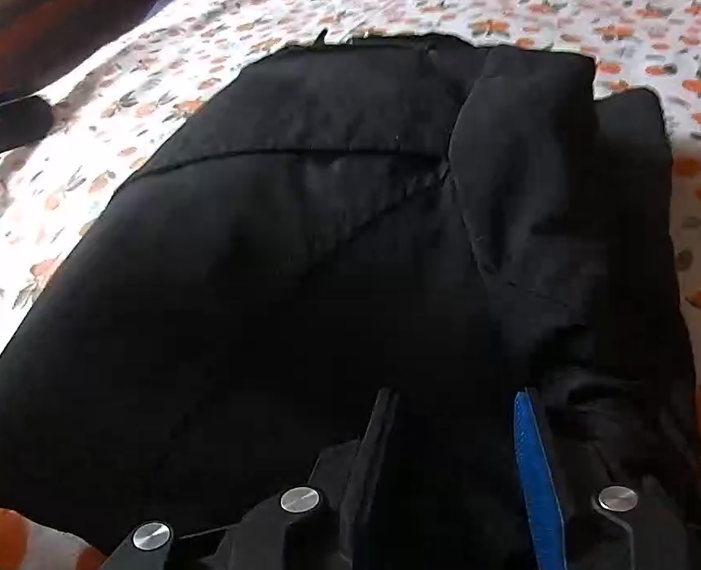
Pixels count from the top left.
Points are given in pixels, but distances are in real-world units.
<question>Measure the straight-line distance from point x=232, y=433 to point x=656, y=364. Tell me briefly.</question>
<answer>Looks like 113 millimetres.</answer>
<question>For this image, determine the depth of point x=550, y=564. Answer in a sentence.</question>
<answer>I'd estimate 64 millimetres.</answer>
<question>how far away is point x=241, y=378 from the camera in this shot
Tell me briefly.</question>
<answer>Roughly 134 millimetres from the viewpoint.</answer>
<question>Now find how far point x=241, y=378 is from point x=149, y=32. Tell me briefly.</question>
<answer>Just about 793 millimetres.</answer>
<question>Which of point x=234, y=342 and point x=656, y=364 is at the greater distance from the camera? Answer in a sentence.</question>
<answer>I'd go with point x=234, y=342.</answer>
<question>In three-dimensional space, how far apart are point x=234, y=342 and point x=550, y=564? Tell me briefly.</question>
<answer>Around 100 millimetres.</answer>
<question>What's the camera depth reading for point x=350, y=154? Tell me briefly.</question>
<answer>166 millimetres from the camera.</answer>
